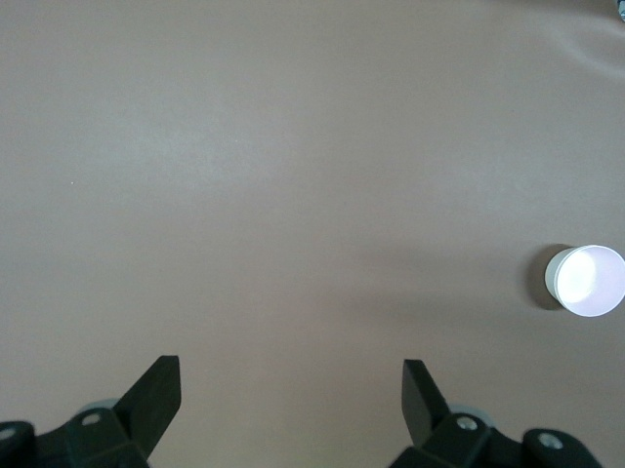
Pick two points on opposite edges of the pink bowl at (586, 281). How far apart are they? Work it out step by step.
Physical size ≈ 11.8 cm
Edge pixels: (584, 246), (584, 316)
Size in the image = 316 - 246 = 70 px
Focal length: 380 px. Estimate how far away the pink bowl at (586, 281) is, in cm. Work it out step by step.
Depth = focal length × physical size / size in the image = 380 × 11.8 / 70 = 64.1 cm
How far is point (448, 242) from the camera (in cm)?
65.4
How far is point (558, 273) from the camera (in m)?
0.62
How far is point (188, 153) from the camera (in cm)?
63.2
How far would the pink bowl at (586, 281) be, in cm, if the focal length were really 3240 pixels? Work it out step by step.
Depth = focal length × physical size / size in the image = 3240 × 11.8 / 70 = 546.2 cm
